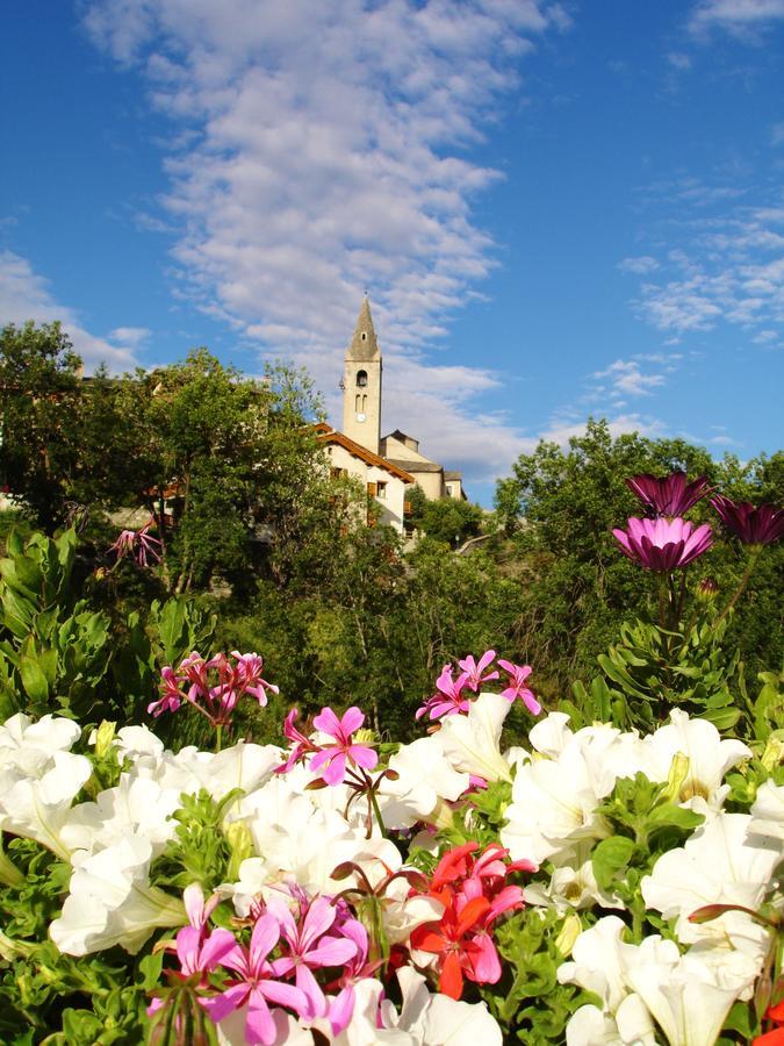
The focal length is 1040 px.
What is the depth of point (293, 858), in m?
0.538
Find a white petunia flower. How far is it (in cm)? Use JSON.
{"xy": [114, 902], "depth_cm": 49.7}
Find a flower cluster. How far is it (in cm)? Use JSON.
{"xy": [469, 914], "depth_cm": 50.9}
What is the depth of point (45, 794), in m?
0.561
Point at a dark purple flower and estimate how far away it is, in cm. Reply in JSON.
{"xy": [663, 542], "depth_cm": 76.5}
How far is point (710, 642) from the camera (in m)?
0.793
